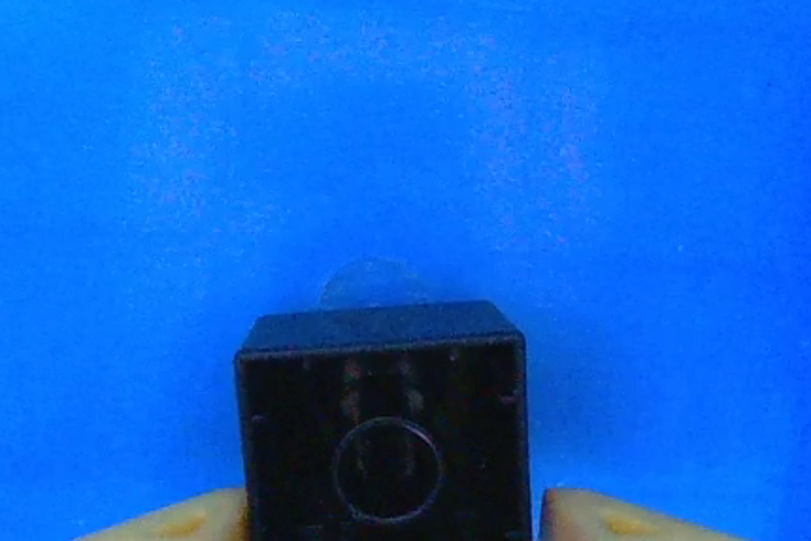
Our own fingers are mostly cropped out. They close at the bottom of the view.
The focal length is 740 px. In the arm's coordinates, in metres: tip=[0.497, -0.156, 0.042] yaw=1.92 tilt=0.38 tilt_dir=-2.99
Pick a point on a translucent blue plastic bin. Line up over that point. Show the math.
Translucent blue plastic bin: pixel (595, 78)
Going straight down, the gripper lands at: (401, 529)
Error right in the image: about 0.028 m
Error up in the image: about 0.058 m
Image right, in the arm's axes = (cos(yaw), sin(yaw)) = (cos(1.92), sin(1.92)) = (-0.342, 0.940)
Image up, in the arm's axes = (-sin(yaw), cos(yaw)) = (-0.940, -0.342)
Move = error right * image right + error up * image up = 0.028 * (-0.342, 0.940) + 0.058 * (-0.940, -0.342) = (-0.064, 0.006) m
Goal = tip + move = (0.497, -0.156) + (-0.064, 0.006) = (0.433, -0.150) m
Distance to move = sqrt((-0.064)^2 + 0.006^2) = 0.064 m
Lined up already (within 0.02 m)? 0.064 >= 0.02, so no
